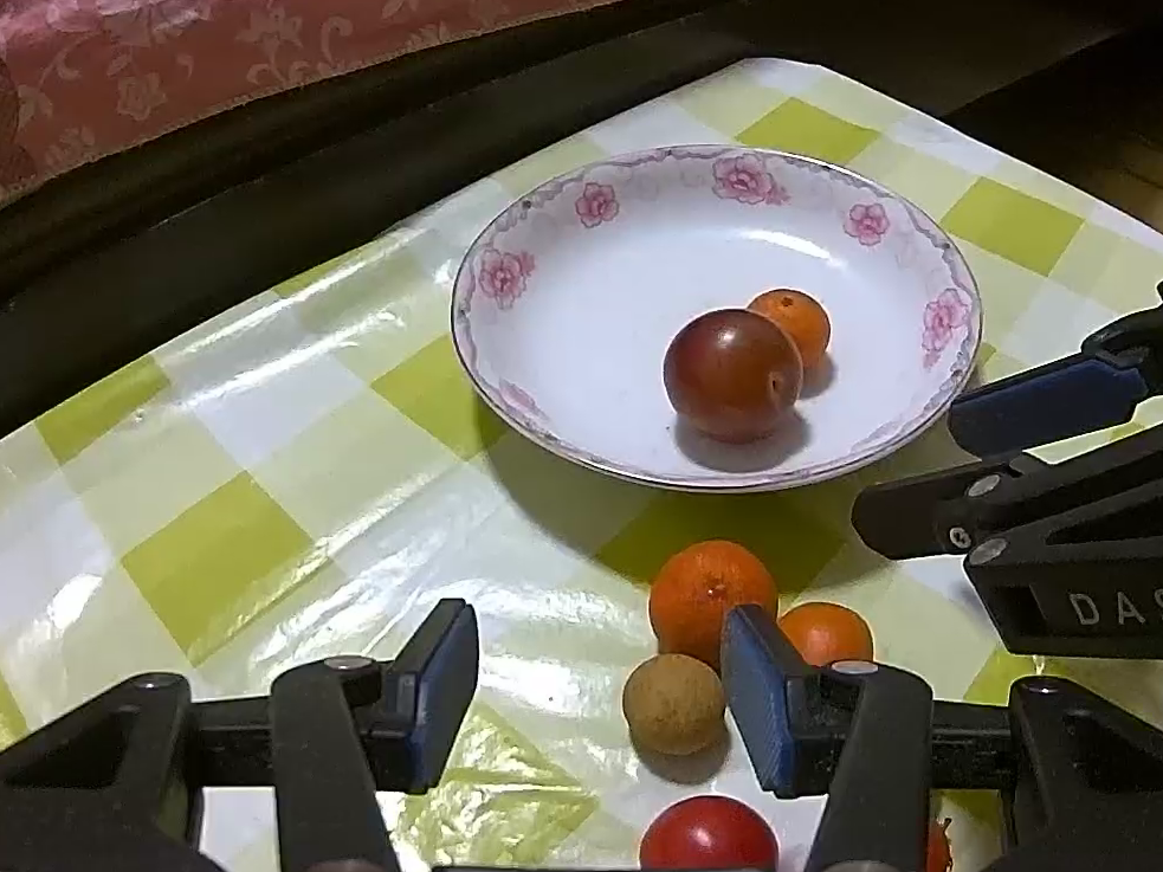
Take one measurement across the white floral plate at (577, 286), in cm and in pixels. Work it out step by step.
Actual size ~ 17.5 cm
Opposite edges: (452, 318), (980, 318)
Size in pixels = 980 - 452 = 528 px
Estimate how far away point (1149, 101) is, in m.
1.038
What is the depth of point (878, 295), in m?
0.315
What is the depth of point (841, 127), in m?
0.417
